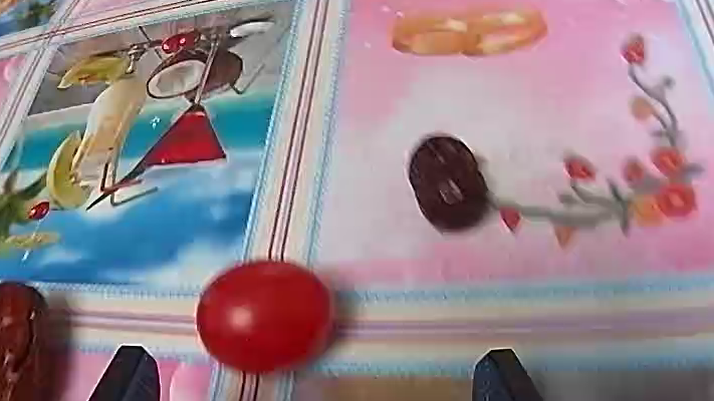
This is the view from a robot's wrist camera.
The width across the dark brown round fruit at column 448, row 180 works out to 1.9 cm.
In the real world, the longest dimension of the dark brown round fruit at column 448, row 180 is about 2.7 cm.
The dark brown round fruit at column 448, row 180 has a depth from the camera of 15.5 cm.
The real-world width of the cherry tomato at column 263, row 317 is close to 3.2 cm.
distance from the cherry tomato at column 263, row 317 to the dark brown round fruit at column 448, row 180 is roughly 5.8 cm
The cherry tomato at column 263, row 317 has a depth from the camera of 13.6 cm.
